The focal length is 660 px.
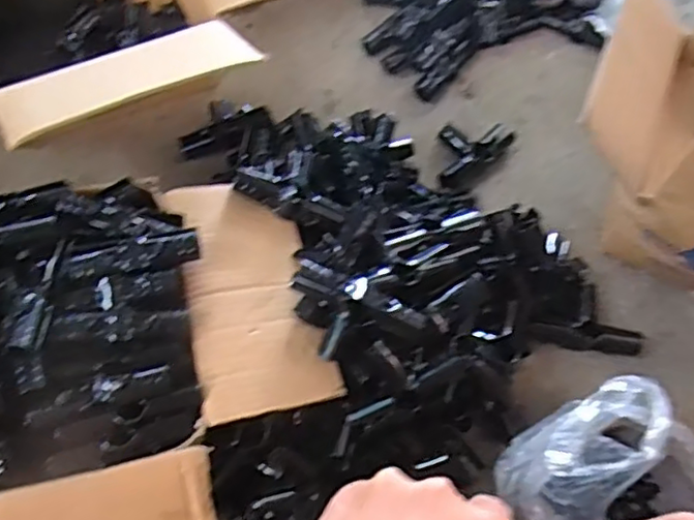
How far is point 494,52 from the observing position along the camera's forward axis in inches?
43.10

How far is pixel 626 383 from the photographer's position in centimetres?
72.0

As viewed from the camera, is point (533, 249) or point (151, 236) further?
point (533, 249)

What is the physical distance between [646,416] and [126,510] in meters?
0.513

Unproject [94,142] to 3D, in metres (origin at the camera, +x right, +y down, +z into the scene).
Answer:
(-0.365, -0.170, 0.916)

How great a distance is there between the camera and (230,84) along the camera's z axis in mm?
979

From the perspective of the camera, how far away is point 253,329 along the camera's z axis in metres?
0.657

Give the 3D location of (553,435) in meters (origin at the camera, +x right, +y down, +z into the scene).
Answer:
(0.205, 0.175, 0.692)

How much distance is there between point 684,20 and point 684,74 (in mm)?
166

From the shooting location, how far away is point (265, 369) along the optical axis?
63.9 centimetres

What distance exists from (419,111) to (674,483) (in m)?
0.578

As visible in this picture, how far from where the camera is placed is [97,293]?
0.626 metres

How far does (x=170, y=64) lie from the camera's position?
0.752 meters

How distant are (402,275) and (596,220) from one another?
0.422 meters

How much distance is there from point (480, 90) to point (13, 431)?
818mm

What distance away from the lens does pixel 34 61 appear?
0.936 metres

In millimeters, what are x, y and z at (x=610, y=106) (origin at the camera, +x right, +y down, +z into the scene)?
(299, -176, 782)

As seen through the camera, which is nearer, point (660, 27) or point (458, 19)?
point (660, 27)

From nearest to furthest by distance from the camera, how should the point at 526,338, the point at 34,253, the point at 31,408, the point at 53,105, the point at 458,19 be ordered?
the point at 31,408, the point at 34,253, the point at 53,105, the point at 526,338, the point at 458,19

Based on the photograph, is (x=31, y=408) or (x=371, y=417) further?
(x=371, y=417)

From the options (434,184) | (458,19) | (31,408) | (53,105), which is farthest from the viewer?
(458,19)

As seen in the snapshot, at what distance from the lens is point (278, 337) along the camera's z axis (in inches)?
25.82

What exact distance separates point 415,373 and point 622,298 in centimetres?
39.5
